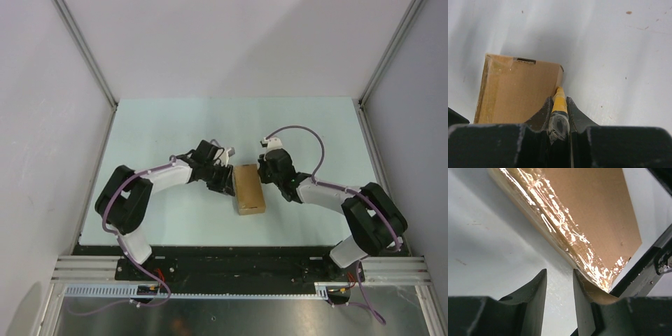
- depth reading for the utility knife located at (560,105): 11.0 cm
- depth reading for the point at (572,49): 21.9 cm
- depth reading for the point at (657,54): 20.3 cm
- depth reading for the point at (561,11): 22.5 cm
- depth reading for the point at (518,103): 17.0 cm
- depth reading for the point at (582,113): 9.9 cm
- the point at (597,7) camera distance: 21.8 cm
